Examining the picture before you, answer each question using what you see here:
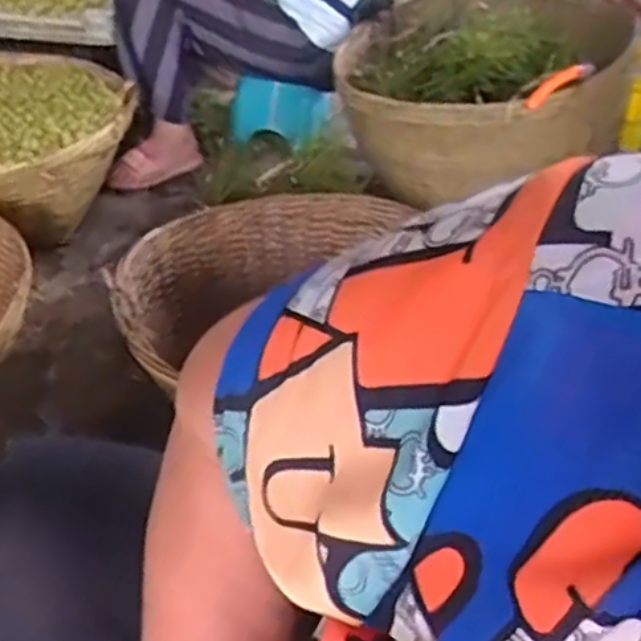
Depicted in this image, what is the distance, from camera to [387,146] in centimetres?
135.7

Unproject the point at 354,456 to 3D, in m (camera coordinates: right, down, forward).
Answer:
(0.011, 0.045, 0.271)

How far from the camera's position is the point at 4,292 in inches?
48.38

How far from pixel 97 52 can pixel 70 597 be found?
1.40m

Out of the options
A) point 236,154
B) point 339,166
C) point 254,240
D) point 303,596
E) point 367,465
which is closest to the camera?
point 367,465

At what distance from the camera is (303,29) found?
1.64m

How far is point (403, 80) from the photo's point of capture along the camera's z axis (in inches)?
60.14

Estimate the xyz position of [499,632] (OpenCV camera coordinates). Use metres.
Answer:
(0.048, 0.084, 0.222)

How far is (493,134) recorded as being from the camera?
1.25 m

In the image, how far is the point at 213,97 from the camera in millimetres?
2100

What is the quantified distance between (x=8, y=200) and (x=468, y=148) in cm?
76.6

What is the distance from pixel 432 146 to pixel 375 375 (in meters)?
1.11

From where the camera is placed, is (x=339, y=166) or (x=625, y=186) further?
(x=339, y=166)

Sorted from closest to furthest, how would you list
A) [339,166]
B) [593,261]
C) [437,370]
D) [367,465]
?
[593,261] → [437,370] → [367,465] → [339,166]

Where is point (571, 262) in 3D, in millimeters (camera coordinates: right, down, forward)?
(63, -15, 204)

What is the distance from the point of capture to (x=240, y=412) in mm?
340

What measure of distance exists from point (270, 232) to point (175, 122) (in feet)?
1.96

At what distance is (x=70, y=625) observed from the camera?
0.47m

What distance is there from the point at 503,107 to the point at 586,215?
1051mm

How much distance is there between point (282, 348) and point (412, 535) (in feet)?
0.32

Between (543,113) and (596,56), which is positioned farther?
(596,56)

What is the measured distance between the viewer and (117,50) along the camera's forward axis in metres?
1.61
